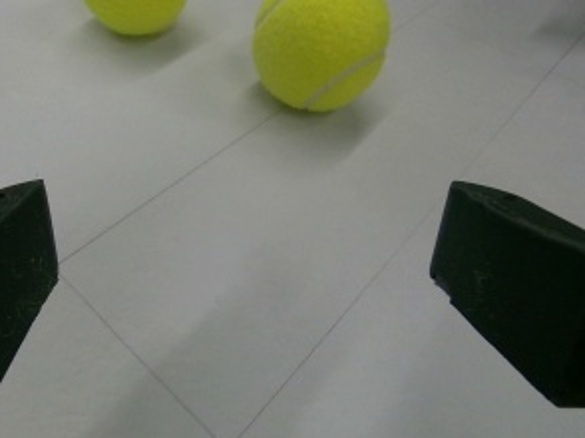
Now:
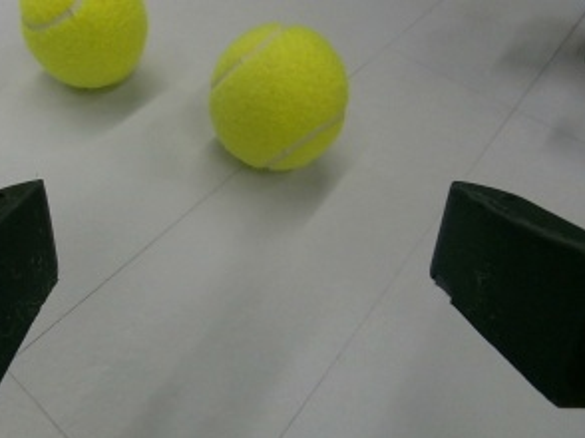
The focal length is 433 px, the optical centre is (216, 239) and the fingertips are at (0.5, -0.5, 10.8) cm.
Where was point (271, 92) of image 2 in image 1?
[317, 22]
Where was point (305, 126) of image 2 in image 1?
[348, 57]
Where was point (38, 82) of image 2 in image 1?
[87, 29]
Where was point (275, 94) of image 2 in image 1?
[321, 24]
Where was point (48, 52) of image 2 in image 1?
[99, 2]
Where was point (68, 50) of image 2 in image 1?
out of view
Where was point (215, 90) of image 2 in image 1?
[261, 25]
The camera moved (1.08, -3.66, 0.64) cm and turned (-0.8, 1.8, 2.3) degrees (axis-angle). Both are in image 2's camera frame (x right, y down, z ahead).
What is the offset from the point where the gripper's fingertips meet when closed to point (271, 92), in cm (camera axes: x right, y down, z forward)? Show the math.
In image 1: (317, 22)
Lens distortion: small
Without the rotation = (317, 22) rotated by (0.8, -1.8, -2.3) degrees = (295, 12)
Shift in y = 12 − 92 = -80 px
Pixels from centre = 12 − 239 = -227 px
Depth = (focal length × move down − pixels from centre × move ahead) / shift = (433 × (-3.66) − (-227) × 0.64) / (-80) = (-1584.78 − (-145.28)) / (-80) = -1439.5 / (-80) = 18.0 cm
Right of the camera = (x − centre x) × depth / focal length = (271 − 216) × 18.0 / 433 = 2.3 cm
Down from the camera = (y − centre y) × depth / focal length = (92 − 239) × 18.0 / 433 = -6.1 cm
From the fingertips = (right, down, depth) − fingertips = (2.3, -6.1, 18.0) − (0.5, -0.5, 10.8) = (1.8, -5.6, 7.2) cm
Would the fingertips close on that exact spot? no
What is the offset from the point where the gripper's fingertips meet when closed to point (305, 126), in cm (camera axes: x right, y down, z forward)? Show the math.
In image 1: (348, 57)
Lens distortion: small
Without the rotation = (348, 57) rotated by (0.8, -1.8, -2.3) degrees = (327, 47)
Shift in y = 47 − 126 = -79 px
Pixels from centre = 47 − 239 = -192 px
Depth = (focal length × move down − pixels from centre × move ahead) / shift = (433 × (-3.66) − (-192) × 0.64) / (-79) = (-1584.78 − (-122.88)) / (-79) = -1461.9 / (-79) = 18.5 cm
Right of the camera = (x − centre x) × depth / focal length = (305 − 216) × 18.5 / 433 = 3.8 cm
Down from the camera = (y − centre y) × depth / focal length = (126 − 239) × 18.5 / 433 = -4.8 cm
From the fingertips = (right, down, depth) − fingertips = (3.8, -4.8, 18.5) − (0.5, -0.5, 10.8) = (3.3, -4.3, 7.7) cm
Would the fingertips close on that exact spot? no
